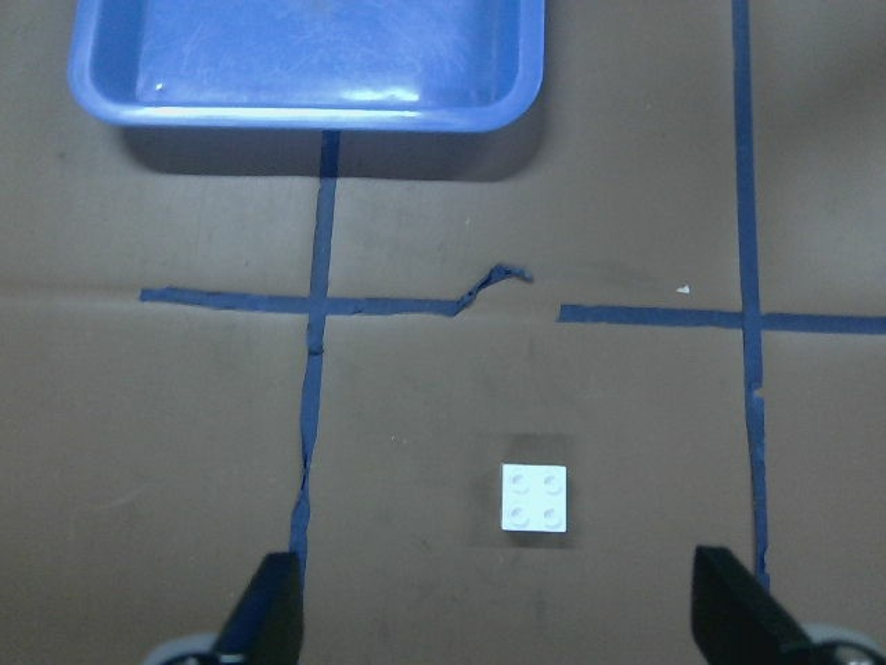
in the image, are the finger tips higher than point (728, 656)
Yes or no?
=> Yes.
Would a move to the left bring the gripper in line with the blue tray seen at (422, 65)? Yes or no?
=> Yes.
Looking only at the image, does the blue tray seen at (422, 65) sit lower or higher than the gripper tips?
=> Higher.
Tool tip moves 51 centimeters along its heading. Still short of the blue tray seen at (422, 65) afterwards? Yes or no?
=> No.
